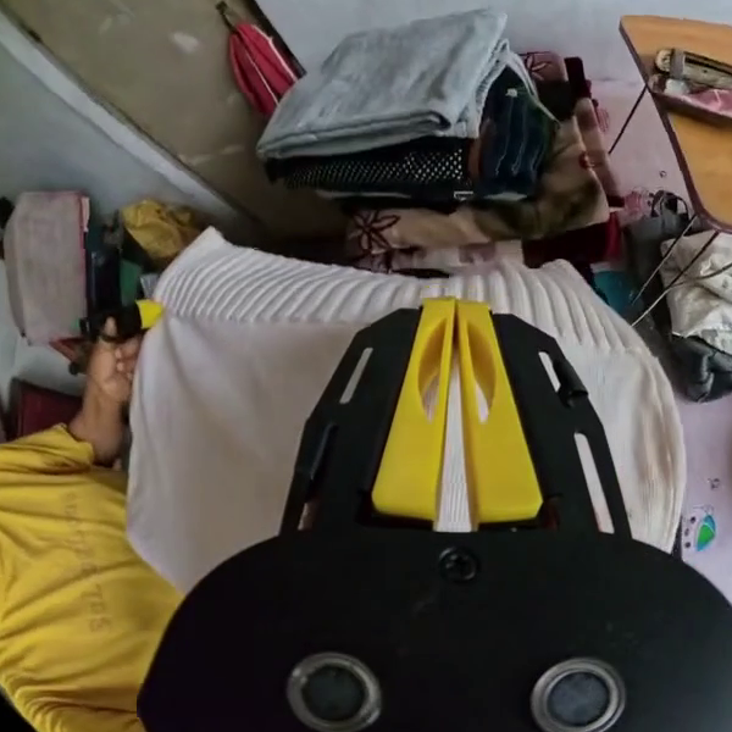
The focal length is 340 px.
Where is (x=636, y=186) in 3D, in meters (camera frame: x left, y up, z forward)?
(-0.594, 0.388, 0.523)

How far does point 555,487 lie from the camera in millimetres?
60

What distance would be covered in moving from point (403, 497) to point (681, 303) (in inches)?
26.01

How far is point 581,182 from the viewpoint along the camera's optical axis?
46.9 cm

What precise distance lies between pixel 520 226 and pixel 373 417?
603 mm

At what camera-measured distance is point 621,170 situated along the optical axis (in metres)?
0.543

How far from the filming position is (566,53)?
53.0cm

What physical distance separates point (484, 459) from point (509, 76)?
718 mm

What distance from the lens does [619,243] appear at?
0.523 meters

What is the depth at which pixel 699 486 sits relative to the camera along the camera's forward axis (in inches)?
16.79

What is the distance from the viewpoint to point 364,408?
0.083m

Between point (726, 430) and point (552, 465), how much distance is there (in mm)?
734

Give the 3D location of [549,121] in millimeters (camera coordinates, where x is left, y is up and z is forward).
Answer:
(-353, 489, 498)

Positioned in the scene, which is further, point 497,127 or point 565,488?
point 497,127

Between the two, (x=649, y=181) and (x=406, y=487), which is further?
(x=649, y=181)

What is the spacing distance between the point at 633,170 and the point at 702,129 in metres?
0.395

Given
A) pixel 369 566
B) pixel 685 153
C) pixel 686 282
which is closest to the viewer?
pixel 369 566

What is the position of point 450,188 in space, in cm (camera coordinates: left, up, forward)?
(-13.4, 29.6, 50.7)

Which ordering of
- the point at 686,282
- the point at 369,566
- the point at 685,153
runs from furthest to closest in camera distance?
the point at 686,282
the point at 685,153
the point at 369,566

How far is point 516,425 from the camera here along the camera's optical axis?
7.2 cm

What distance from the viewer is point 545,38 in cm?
51.0

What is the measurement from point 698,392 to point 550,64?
2.750 feet

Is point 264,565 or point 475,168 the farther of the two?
point 475,168
